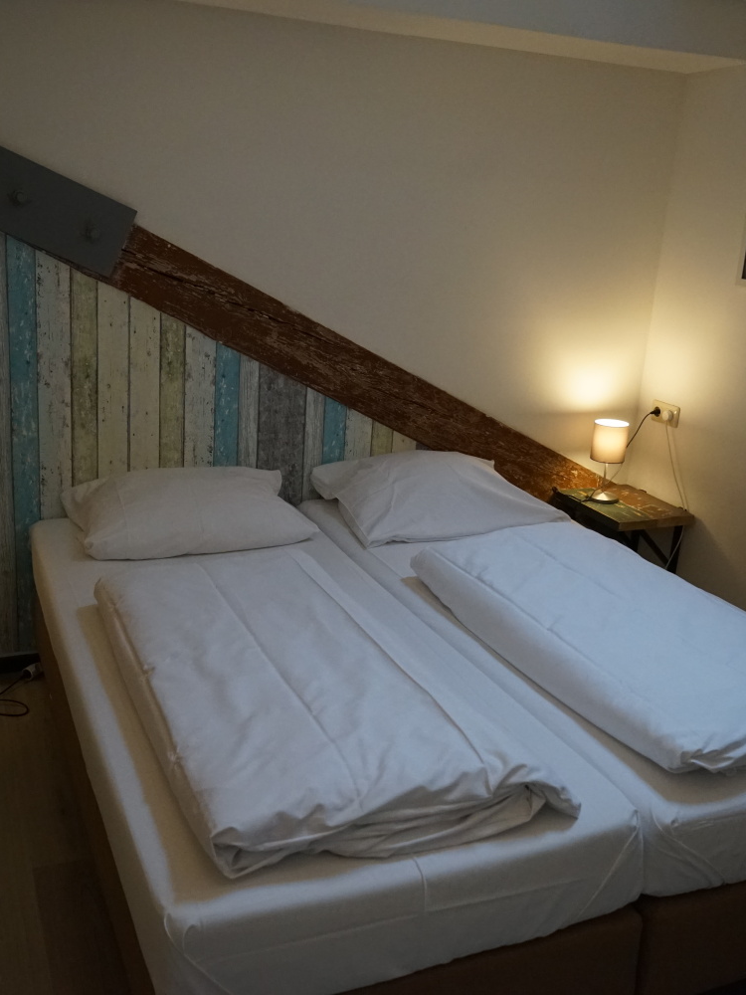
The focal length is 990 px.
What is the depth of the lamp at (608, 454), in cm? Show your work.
Opposite edges: (613, 418), (600, 502)
Physical span ≈ 33.3 cm
Apparent span = √((613 − 600)² + (502 − 418)²) = 85 px
Distance from the camera = focal length × physical span ÷ apparent span = 990 × 33.3 ÷ 85 = 387.8 cm
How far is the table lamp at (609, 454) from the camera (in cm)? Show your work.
Opposite edges: (614, 418), (601, 502)
Physical span ≈ 33.1 cm
Apparent span = √((614 − 601)² + (502 − 418)²) = 85 px
Distance from the camera = focal length × physical span ÷ apparent span = 990 × 33.1 ÷ 85 = 385.5 cm
